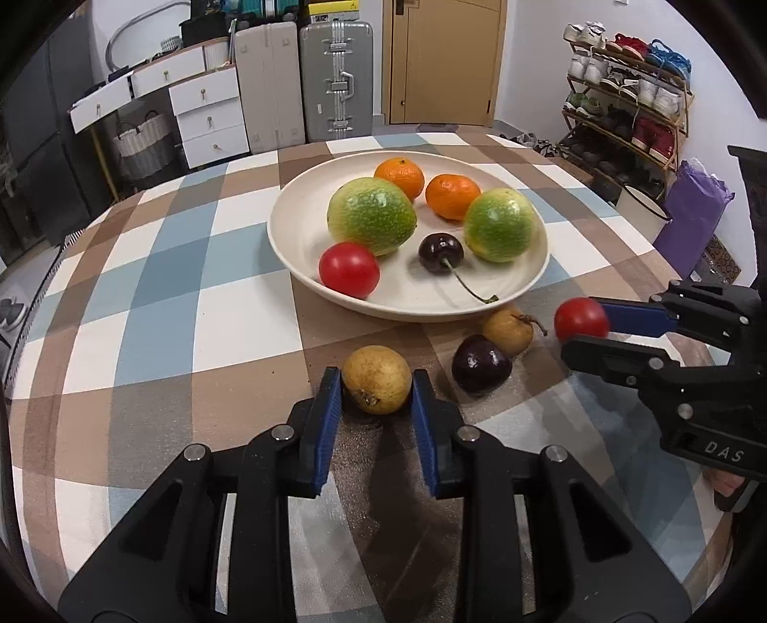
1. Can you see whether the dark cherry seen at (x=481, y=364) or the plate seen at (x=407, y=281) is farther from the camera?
The plate, I'd say.
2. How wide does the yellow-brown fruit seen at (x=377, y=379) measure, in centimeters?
Roughly 2.7 centimeters.
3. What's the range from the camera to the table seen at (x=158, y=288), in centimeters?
Roughly 17.6 centimeters from the viewpoint.
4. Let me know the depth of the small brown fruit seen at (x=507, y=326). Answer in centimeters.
I'd say 13.1 centimeters.
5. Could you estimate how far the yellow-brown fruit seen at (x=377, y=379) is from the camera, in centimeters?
Roughly 10.8 centimeters.
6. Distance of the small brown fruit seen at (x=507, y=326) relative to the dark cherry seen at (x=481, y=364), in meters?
Looks like 0.026 meters.
